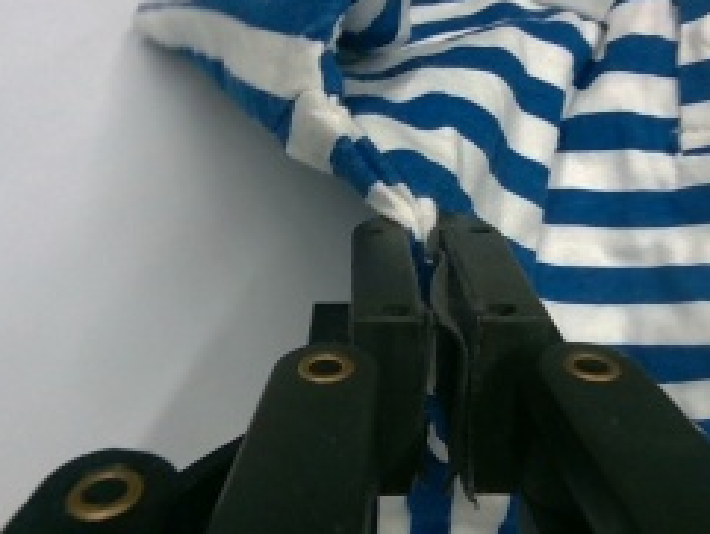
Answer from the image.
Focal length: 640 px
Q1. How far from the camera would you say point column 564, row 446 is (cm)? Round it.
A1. Approximately 7 centimetres.

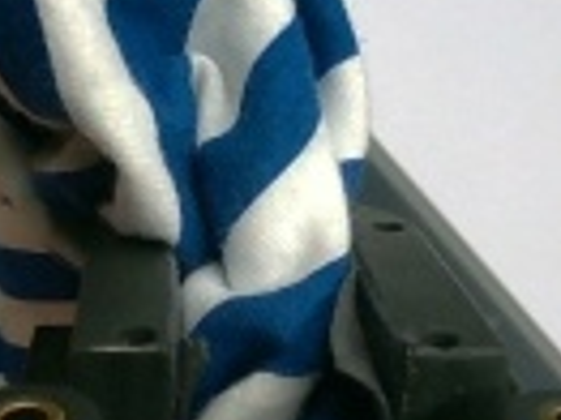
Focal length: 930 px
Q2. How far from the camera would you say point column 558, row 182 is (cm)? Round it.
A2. Approximately 34 centimetres.

